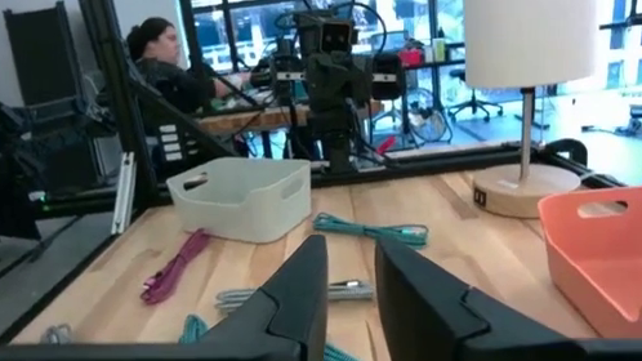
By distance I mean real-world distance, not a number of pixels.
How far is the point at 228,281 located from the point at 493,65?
0.413m

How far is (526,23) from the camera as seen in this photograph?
483mm

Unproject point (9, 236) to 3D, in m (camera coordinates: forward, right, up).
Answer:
(2.838, -2.137, -0.386)

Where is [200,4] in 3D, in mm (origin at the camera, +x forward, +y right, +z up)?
(4179, -1200, 1751)

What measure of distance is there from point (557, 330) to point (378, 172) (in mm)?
450

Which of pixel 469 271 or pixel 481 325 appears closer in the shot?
pixel 481 325

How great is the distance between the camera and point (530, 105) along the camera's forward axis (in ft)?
1.839

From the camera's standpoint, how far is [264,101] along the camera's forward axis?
74.83 inches

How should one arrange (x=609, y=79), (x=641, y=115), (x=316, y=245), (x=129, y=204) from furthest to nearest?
(x=609, y=79) > (x=641, y=115) > (x=129, y=204) > (x=316, y=245)

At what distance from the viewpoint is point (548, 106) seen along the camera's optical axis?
14.763 feet

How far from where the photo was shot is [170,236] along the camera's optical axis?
0.633 meters

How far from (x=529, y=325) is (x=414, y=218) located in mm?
541

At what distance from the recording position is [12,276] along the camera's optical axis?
242.0 centimetres

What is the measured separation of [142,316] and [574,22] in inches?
22.65

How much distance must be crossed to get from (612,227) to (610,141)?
3926 millimetres

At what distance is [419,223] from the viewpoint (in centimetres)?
57.3

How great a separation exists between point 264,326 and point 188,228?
613mm

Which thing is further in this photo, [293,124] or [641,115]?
[641,115]

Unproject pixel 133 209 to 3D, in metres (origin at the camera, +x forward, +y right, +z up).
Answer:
(0.749, -0.336, -0.052)

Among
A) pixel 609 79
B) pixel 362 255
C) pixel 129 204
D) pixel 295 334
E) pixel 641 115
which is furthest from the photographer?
pixel 609 79

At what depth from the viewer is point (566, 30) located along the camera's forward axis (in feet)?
1.561

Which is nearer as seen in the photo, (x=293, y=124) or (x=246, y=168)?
(x=246, y=168)

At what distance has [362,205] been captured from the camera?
2.170 ft
